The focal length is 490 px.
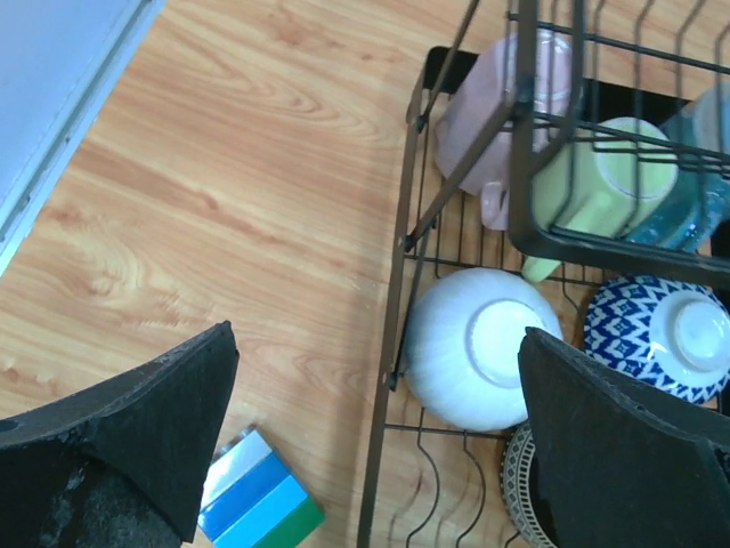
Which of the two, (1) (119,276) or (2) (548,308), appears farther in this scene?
(1) (119,276)

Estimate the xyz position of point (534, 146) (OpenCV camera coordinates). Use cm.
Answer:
(5.5, -4.1, 15.7)

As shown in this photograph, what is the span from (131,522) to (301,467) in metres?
0.289

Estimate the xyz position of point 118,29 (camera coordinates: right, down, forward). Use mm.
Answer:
(-217, -216, 440)

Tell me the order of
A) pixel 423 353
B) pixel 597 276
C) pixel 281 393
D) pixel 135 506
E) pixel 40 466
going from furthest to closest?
1. pixel 597 276
2. pixel 281 393
3. pixel 423 353
4. pixel 135 506
5. pixel 40 466

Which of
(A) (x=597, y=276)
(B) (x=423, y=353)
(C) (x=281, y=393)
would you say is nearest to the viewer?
(B) (x=423, y=353)

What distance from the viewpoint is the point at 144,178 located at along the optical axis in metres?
0.394

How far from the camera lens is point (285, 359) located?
1.233 feet

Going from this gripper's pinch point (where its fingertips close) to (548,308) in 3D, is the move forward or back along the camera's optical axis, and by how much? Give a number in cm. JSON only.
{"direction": "forward", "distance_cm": 18.1}

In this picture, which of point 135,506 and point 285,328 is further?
point 285,328

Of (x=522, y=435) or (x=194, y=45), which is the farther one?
(x=194, y=45)

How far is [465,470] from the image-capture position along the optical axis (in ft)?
1.224

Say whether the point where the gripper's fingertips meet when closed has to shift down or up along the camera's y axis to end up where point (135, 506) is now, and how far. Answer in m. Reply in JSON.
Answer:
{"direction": "down", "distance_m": 0.023}

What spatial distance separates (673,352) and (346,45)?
36.4 centimetres

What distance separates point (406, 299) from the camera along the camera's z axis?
37.9 cm

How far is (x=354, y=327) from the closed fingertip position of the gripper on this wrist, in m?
0.240

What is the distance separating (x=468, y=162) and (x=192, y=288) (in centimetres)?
25.0

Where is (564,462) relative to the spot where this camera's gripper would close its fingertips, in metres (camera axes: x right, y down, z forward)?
(0.043, 0.025, -0.037)

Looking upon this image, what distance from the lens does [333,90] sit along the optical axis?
16.94 inches

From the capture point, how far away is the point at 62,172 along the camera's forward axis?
1.276 feet

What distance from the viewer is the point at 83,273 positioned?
373 millimetres

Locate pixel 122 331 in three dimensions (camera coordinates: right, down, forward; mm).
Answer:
(-178, 42, 367)

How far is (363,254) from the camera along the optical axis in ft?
1.317

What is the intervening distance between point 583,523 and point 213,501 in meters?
0.277

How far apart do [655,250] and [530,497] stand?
0.224 metres

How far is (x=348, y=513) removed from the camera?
35.6cm

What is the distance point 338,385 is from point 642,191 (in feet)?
0.811
